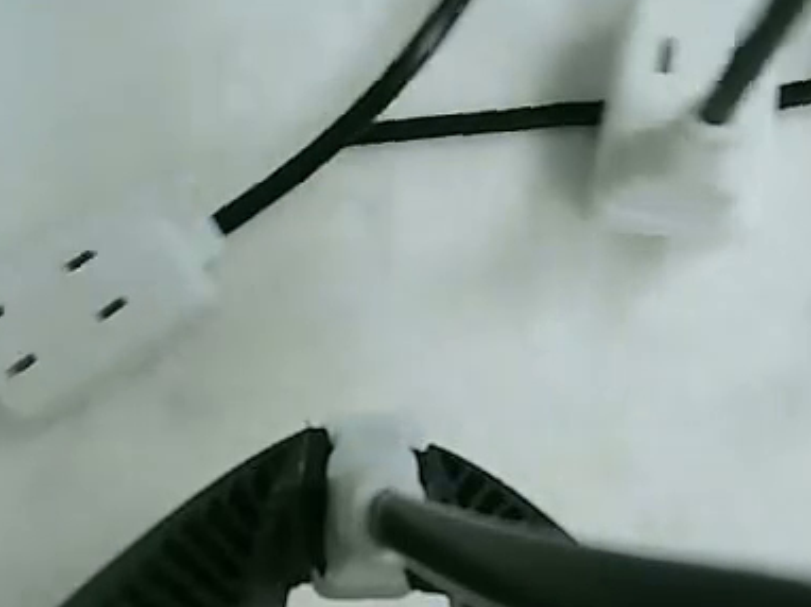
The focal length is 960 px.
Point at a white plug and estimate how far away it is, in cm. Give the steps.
Location: (71, 310)
Endpoints: (58, 232), (134, 367)
Apparent size = √((134 - 58)² + (367 - 232)²) = 155 px
Actual size ≈ 3.6 cm
Depth = focal length × actual size / apparent size = 960 × 3.6 / 155 = 22.3 cm
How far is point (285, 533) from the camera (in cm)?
11.5
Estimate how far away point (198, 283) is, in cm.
21.4
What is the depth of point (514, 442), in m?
0.20
